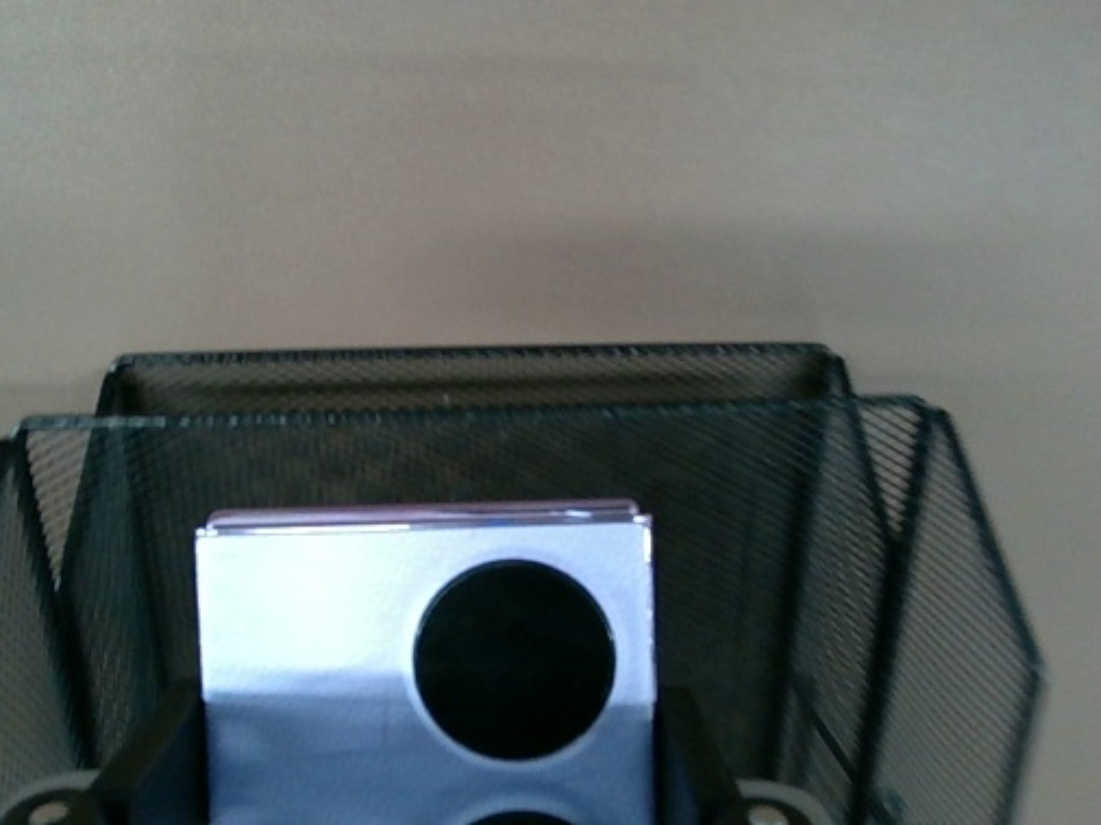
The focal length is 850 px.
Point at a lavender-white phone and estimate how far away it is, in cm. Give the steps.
Location: (427, 745)
Edge pixels: (208, 725), (656, 712)
Size in pixels = √((656 − 208)² + (725 − 712)²) = 448 px
Actual size ≈ 7.5 cm
Depth = focal length × actual size ÷ size in pixels = 850 × 7.5 ÷ 448 = 14.2 cm
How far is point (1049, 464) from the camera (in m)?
0.316
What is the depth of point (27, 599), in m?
0.208
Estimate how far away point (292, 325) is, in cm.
27.6
